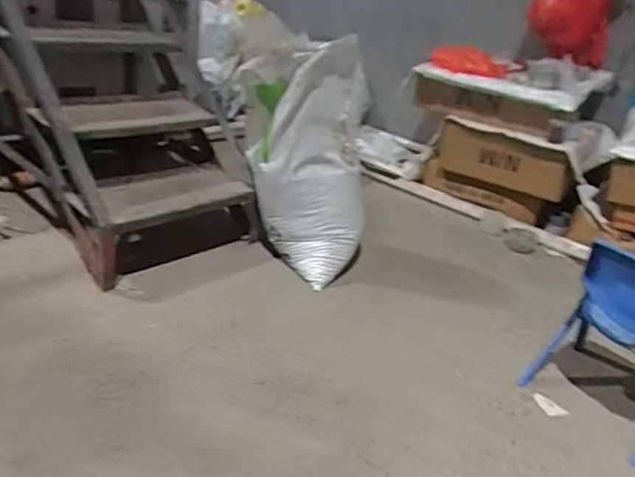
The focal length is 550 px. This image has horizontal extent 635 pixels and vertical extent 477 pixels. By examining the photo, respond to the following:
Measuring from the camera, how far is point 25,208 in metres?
2.182

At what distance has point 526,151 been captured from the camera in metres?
2.202

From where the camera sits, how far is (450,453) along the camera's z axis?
1274 mm

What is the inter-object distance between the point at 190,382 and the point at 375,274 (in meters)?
0.734

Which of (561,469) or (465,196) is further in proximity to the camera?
(465,196)

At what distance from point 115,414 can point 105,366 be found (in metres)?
0.140

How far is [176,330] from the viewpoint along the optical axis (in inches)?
59.82

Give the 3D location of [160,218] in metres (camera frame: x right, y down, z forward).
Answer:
(-0.476, -0.062, 1.677)

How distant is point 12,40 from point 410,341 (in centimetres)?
185.8

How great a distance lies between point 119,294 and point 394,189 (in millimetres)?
1262

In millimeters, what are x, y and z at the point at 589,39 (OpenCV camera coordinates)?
(1019, -744, 2071)

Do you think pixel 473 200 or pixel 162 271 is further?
pixel 473 200

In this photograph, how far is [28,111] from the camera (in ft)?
6.743

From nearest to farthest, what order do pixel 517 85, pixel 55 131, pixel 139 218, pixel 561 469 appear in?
pixel 561 469 → pixel 139 218 → pixel 55 131 → pixel 517 85

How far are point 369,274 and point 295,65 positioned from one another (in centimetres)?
72.7

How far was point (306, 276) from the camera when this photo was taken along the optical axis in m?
1.831

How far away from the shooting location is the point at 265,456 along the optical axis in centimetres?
120.9

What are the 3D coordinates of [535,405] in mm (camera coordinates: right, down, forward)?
(574, 439, 1460)

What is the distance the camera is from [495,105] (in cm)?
233.3

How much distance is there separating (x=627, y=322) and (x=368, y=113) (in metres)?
1.772

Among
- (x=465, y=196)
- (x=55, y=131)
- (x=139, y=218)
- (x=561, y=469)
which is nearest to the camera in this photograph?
(x=561, y=469)

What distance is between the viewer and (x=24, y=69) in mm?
2117
